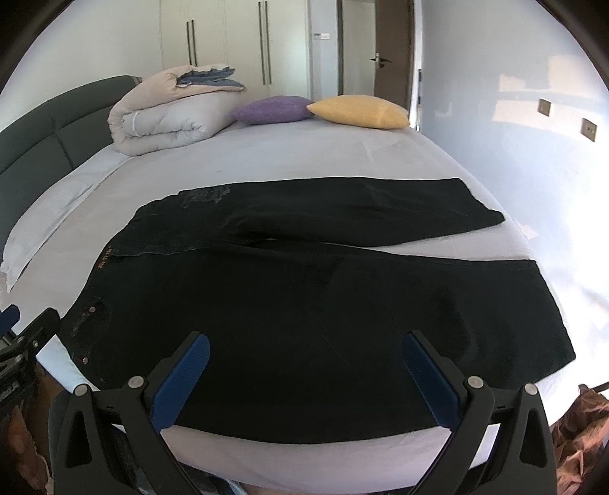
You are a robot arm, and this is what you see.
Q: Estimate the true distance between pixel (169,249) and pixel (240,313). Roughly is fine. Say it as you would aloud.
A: Eighteen centimetres.
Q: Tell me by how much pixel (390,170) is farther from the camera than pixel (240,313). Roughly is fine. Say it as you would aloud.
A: Twenty-eight centimetres.
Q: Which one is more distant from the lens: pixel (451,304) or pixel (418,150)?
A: Pixel (418,150).
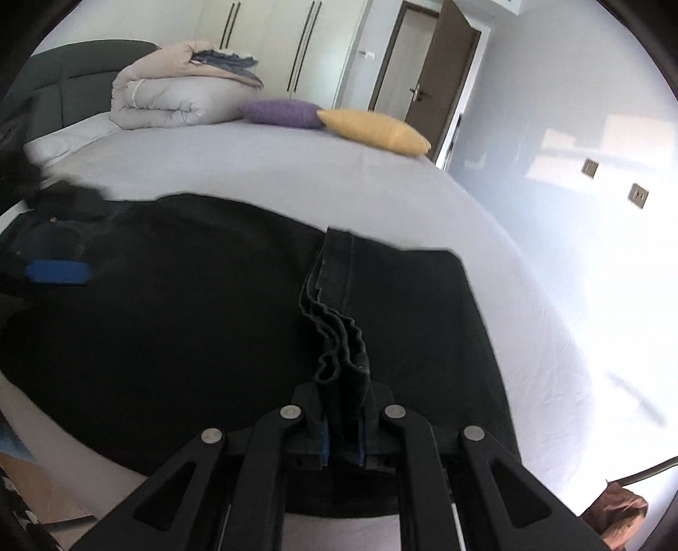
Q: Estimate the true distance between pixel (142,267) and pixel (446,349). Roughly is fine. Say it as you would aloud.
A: Twenty-seven centimetres.
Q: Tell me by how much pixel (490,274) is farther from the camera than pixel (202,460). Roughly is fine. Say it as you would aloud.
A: Twenty-eight centimetres.
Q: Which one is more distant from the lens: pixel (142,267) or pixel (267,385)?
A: Pixel (142,267).
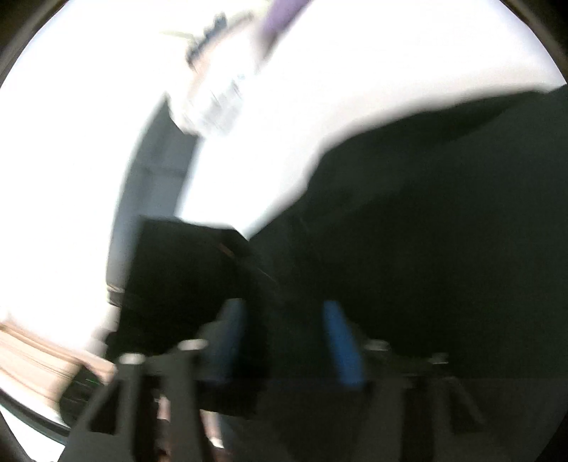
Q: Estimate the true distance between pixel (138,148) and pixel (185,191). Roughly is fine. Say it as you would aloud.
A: Fifty-eight centimetres.
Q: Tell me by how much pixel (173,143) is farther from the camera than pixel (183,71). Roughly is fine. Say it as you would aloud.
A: Seventy-three centimetres.
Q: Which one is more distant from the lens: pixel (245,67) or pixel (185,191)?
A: Pixel (185,191).
